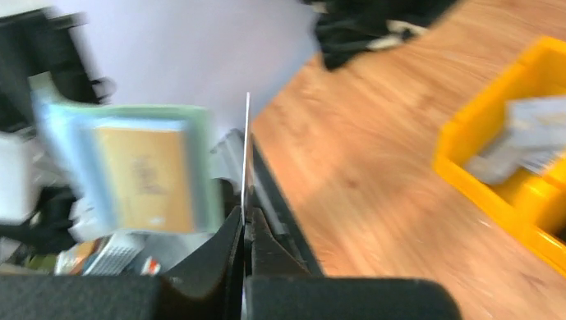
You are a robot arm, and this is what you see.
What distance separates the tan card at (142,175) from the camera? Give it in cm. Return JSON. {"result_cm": 22.6}
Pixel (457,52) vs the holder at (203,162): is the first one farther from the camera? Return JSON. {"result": true}
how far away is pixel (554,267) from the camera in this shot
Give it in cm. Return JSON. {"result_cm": 33.9}
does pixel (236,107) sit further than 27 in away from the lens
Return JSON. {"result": true}
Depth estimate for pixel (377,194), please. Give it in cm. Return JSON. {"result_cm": 53.6}
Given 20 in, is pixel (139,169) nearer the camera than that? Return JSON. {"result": true}
